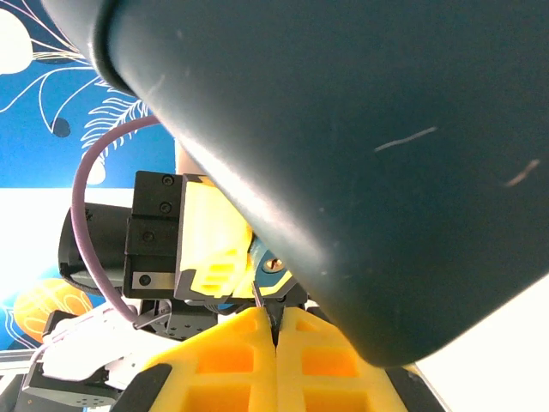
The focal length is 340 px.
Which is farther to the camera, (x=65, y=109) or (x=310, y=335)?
(x=65, y=109)

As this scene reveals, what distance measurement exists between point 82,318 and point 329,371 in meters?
0.379

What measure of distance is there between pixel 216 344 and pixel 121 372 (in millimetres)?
427

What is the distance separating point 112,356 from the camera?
1.269 feet

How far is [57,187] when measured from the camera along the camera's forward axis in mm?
647

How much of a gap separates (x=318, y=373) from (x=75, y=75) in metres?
0.698

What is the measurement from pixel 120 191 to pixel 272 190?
2.260ft

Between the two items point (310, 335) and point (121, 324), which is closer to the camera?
point (310, 335)

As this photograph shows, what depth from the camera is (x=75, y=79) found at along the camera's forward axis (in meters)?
0.603

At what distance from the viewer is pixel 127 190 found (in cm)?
66.6

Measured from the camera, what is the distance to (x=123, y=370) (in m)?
0.417

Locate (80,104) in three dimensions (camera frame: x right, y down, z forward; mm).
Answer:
(-353, -185, 614)

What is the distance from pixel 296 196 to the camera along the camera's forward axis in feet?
0.144

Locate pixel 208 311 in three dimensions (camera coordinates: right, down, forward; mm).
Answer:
(-54, 90, 285)

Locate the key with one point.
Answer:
(259, 302)

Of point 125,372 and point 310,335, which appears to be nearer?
point 310,335

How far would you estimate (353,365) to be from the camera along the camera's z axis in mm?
68

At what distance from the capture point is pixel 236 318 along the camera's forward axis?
8.3 cm
